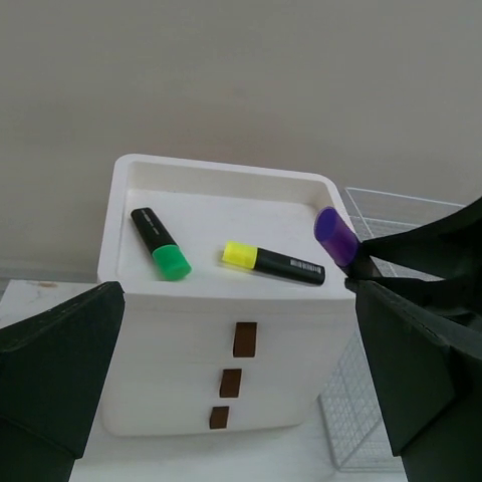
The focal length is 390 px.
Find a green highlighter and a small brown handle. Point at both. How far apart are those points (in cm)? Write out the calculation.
Green highlighter: at (172, 263), depth ≈ 35.6 cm
Small brown handle: at (245, 328), depth ≈ 37.0 cm
Difference across the image ≈ 9.1 cm
Depth difference = 37.0 - 35.6 = 1.4 cm
Straight-line distance = sqrt(difference across the image^2 + depth difference^2) = sqrt(9.1^2 + 1.4^2) = 9.2 cm
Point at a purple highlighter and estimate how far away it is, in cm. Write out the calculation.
Position in the image: (332, 233)
Edge pixels: (318, 215), (354, 260)
Size in the image = sqrt((354 - 318)^2 + (260 - 215)^2) = 58 px
True size ≈ 3.6 cm
Distance = focal length * true size / size in the image = 390 * 3.6 / 58 = 24.2 cm
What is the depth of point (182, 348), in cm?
38.1
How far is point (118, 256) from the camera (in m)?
0.367
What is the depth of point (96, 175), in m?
0.574
